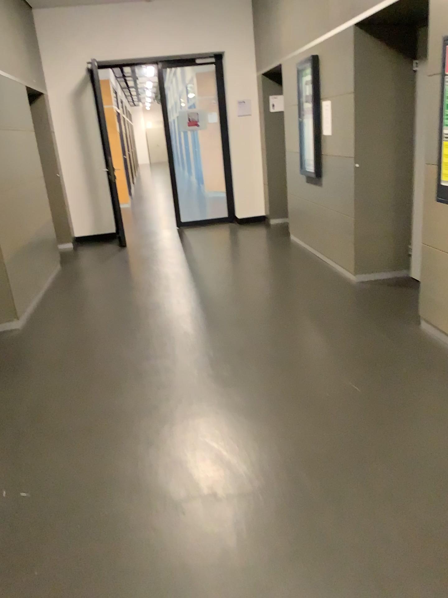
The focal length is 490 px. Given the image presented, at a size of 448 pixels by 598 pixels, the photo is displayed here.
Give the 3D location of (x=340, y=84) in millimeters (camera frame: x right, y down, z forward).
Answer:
(1004, -1776, 4223)

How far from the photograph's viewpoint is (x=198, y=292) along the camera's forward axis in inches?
183

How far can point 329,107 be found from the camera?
4.55m

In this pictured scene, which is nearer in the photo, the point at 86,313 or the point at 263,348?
the point at 263,348

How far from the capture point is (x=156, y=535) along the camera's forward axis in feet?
6.14

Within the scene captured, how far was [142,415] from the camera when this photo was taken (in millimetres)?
2688

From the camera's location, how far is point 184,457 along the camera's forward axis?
230 cm

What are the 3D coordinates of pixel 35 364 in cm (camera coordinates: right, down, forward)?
(-132, 51, 348)

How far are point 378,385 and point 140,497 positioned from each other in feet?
4.72

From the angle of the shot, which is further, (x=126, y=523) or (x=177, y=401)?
(x=177, y=401)

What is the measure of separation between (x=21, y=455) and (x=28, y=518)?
49 cm

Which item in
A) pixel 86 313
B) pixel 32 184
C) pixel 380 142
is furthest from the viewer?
pixel 32 184

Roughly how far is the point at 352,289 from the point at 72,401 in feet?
8.52

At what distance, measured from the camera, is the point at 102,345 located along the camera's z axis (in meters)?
3.69

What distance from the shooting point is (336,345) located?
3.31 metres

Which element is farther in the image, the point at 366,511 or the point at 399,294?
the point at 399,294

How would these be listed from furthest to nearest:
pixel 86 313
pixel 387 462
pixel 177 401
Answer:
pixel 86 313, pixel 177 401, pixel 387 462

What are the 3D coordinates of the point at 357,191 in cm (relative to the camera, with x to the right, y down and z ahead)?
(114, -86, 422)

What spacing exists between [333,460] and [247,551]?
61cm

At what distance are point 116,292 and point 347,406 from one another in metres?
2.93

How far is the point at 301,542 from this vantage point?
1.77 meters

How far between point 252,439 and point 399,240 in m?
2.73

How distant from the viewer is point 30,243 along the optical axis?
15.2 ft
